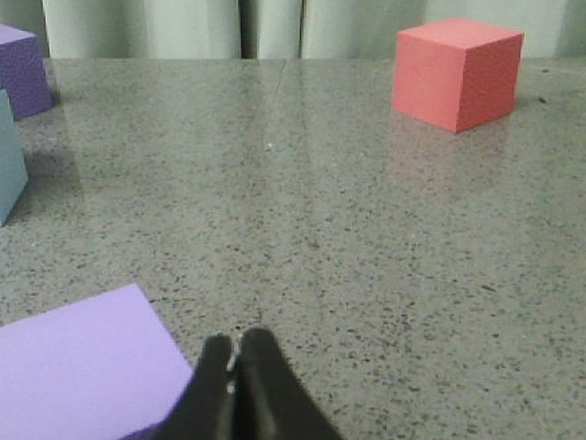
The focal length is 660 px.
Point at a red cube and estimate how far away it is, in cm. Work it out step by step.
Pixel: (458, 72)
Endpoints: (396, 66), (517, 83)
Apparent size = √((517 − 396)² + (83 − 66)²) = 122 px
True size ≈ 8.5 cm
Depth = focal length × true size ÷ apparent size = 660 × 8.5 ÷ 122 = 46.0 cm
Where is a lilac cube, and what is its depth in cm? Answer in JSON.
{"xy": [68, 399], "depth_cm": 17.5}
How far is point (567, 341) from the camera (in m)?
0.271
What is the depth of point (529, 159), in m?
0.418
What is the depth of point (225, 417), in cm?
8.5
